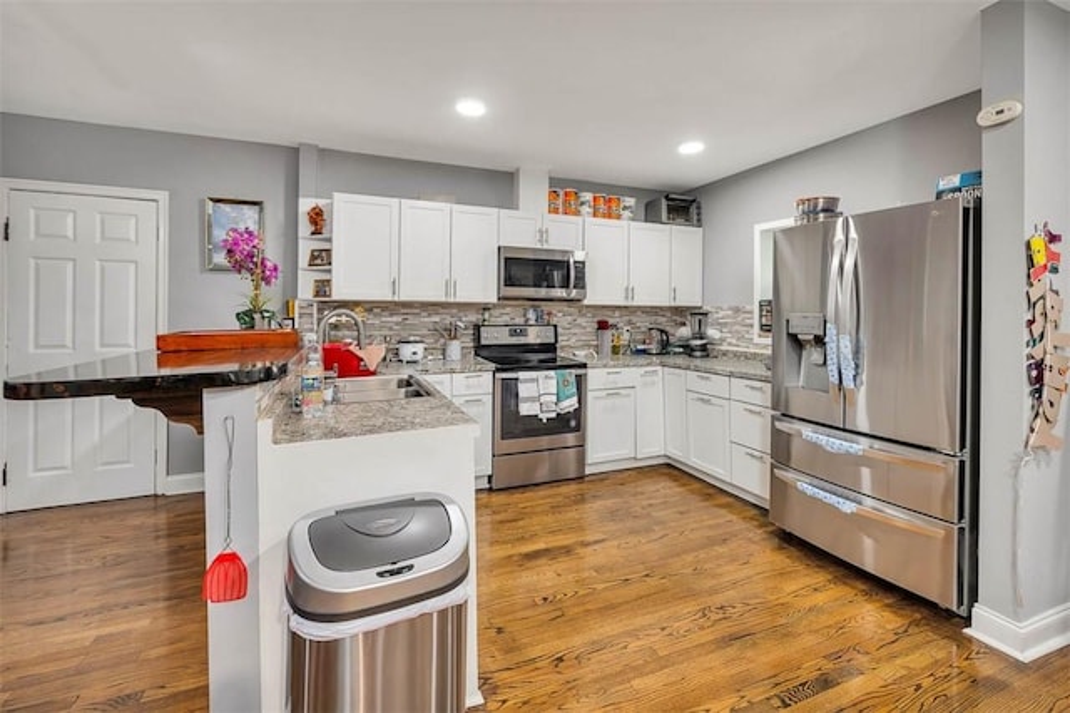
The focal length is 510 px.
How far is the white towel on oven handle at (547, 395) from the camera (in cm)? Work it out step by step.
Endpoints: (546, 371), (548, 419)
Actual size: about 35.4 cm
Size in the image = sqrt((548 - 546)^2 + (419 - 371)^2) = 48 px
Distance from the camera = focal length * actual size / size in the image = 510 * 35.4 / 48 = 376.1 cm
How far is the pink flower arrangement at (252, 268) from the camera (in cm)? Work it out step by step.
Endpoints: (227, 231), (265, 307)
Actual size: about 35.3 cm
Size in the image = sqrt((265 - 227)^2 + (307 - 231)^2) = 85 px
Distance from the camera = focal length * actual size / size in the image = 510 * 35.3 / 85 = 211.8 cm
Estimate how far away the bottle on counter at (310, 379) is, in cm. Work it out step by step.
Endpoints: (313, 332), (311, 416)
Actual size: about 27.0 cm
Size in the image = sqrt((313 - 311)^2 + (416 - 332)^2) = 84 px
Distance from the camera = focal length * actual size / size in the image = 510 * 27.0 / 84 = 163.9 cm
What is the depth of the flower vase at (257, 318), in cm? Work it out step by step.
Endpoints: (235, 318), (274, 318)
Actual size: about 17.6 cm
Size in the image = 274 - 235 = 39 px
Distance from the camera = focal length * actual size / size in the image = 510 * 17.6 / 39 = 230.2 cm
